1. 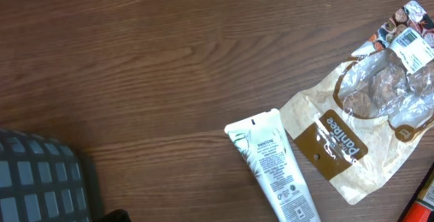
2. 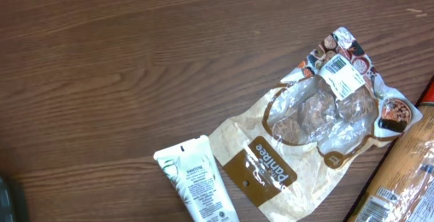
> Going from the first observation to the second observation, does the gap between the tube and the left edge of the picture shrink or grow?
shrink
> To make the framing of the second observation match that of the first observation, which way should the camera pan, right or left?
left
